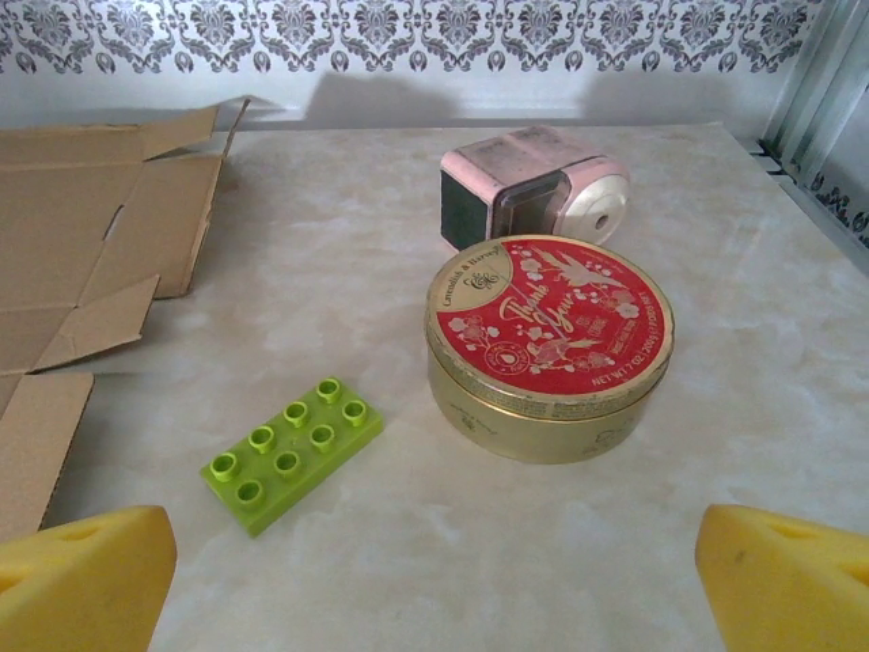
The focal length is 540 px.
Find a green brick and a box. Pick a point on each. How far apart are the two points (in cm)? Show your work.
Green brick: at (293, 451), depth ≈ 19.9 cm
Box: at (106, 209), depth ≈ 33.3 cm
Gap across the image ≈ 19.6 cm
Depth gap = 33.3 − 19.9 = 13.4 cm
Distance = √(gap across the image² + depth gap²) = √(19.6² + 13.4²) = 23.7 cm
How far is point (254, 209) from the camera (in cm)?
33.3
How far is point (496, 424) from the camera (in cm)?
19.6
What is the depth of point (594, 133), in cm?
40.9
